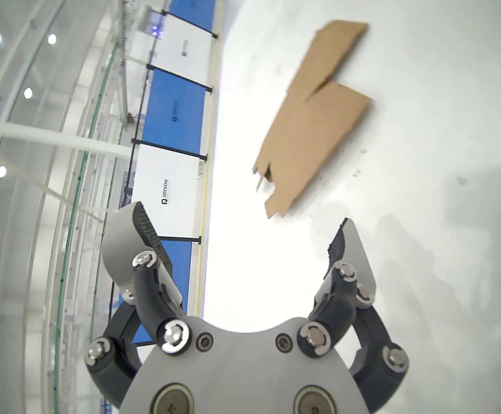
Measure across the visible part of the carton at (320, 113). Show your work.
True size ≈ 23.9 cm
Opposite edges: (268, 217), (365, 24)
Size in the image = √((365 − 268)² + (217 − 24)²) = 216 px
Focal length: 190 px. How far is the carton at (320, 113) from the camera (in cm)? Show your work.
Depth = focal length × true size / size in the image = 190 × 23.9 / 216 = 21.0 cm
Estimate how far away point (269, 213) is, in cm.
26.7
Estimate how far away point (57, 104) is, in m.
4.12
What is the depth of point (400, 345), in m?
0.12
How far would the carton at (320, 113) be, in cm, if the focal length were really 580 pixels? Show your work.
Depth = focal length × true size / size in the image = 580 × 23.9 / 216 = 64.2 cm
